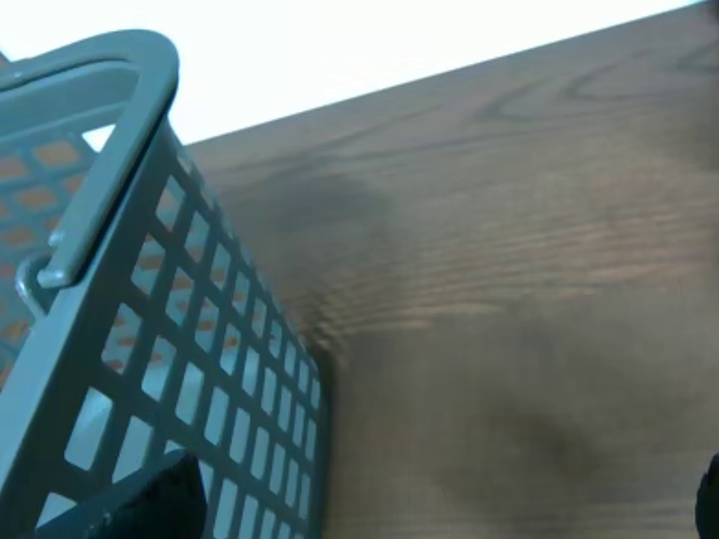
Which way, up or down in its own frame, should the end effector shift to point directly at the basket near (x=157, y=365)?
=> down
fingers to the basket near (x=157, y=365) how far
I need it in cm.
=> 19.3
